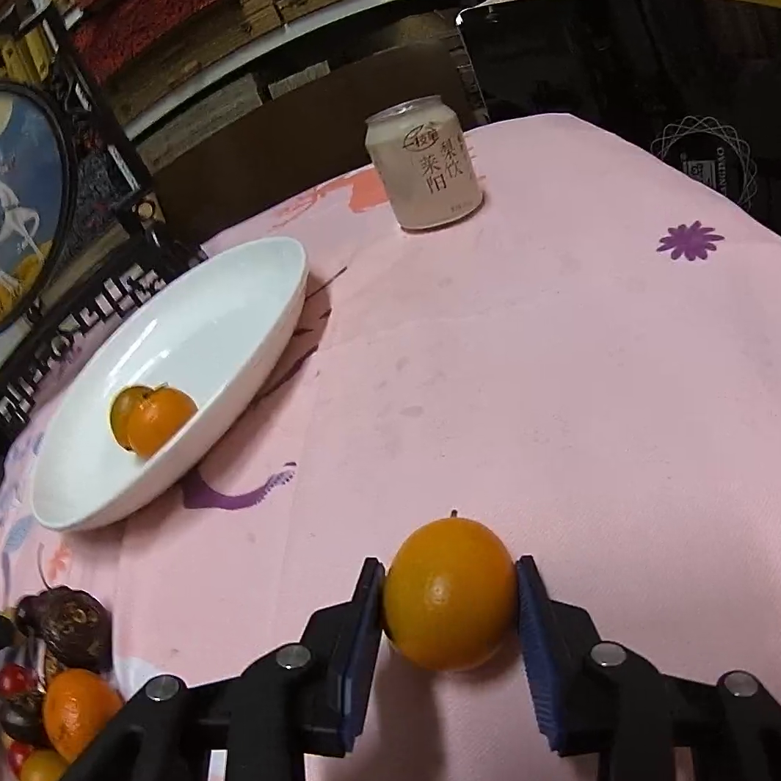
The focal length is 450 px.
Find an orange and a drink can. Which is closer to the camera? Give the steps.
Orange: at (449, 594), depth ≈ 10.1 cm
Drink can: at (426, 165), depth ≈ 24.6 cm
Comparison: 10.1 < 24.6
Answer: orange
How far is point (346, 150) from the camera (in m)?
0.86
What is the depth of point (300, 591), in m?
0.15
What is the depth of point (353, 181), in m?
0.43
